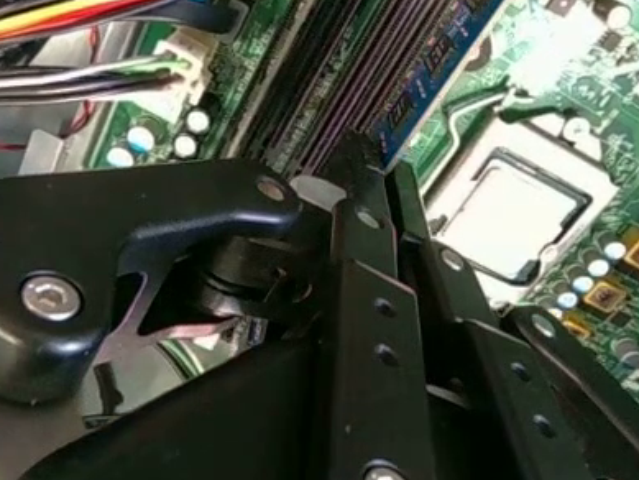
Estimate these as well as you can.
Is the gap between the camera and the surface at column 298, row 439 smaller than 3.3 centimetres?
No
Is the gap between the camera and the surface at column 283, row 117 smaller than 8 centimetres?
No
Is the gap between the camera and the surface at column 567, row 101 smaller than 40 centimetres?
Yes
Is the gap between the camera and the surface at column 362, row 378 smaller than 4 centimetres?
No
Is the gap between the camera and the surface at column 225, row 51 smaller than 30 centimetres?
Yes
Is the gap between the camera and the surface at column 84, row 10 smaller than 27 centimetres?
Yes
